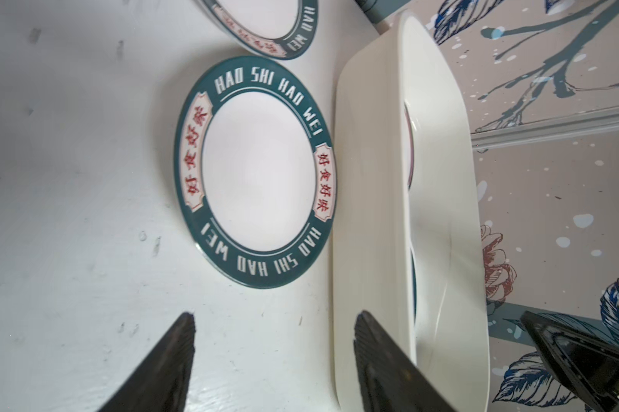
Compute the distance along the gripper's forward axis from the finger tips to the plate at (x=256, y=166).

14.4 cm.

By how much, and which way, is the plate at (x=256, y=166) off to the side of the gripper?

Left: 1.5 cm.

